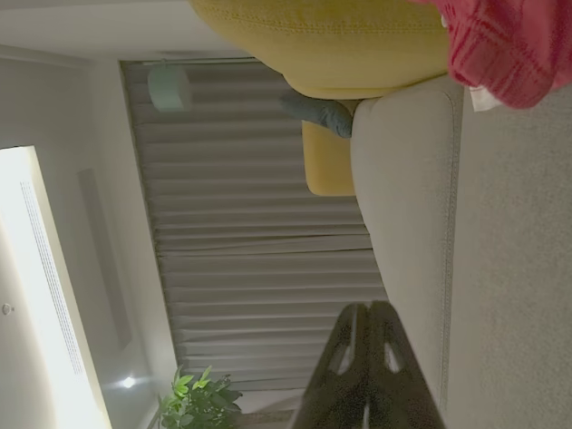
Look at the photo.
| d(the surface at <177, 130>, the surface at <104, 337>) | 1.80 metres. |
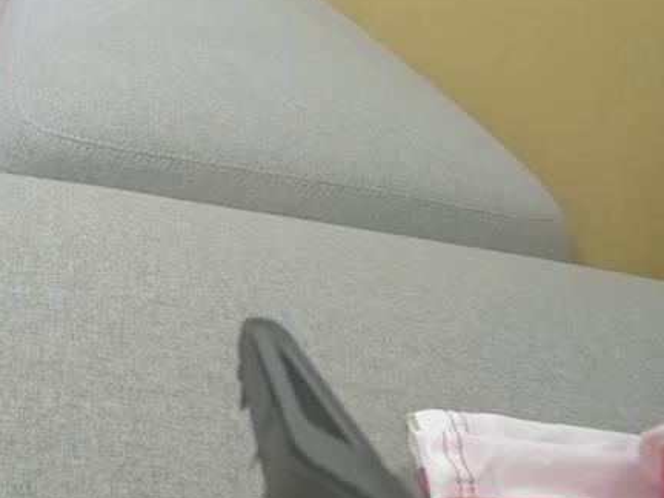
| d(the surface at <577, 415>, the surface at <375, 53>) | 0.77 metres. |
